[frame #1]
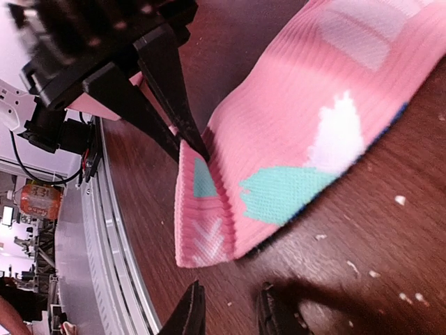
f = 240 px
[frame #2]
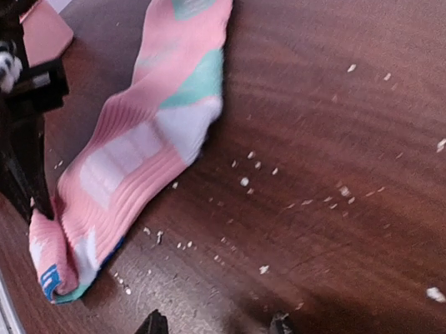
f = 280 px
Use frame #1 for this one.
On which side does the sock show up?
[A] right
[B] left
A
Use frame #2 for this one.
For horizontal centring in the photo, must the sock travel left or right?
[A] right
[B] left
A
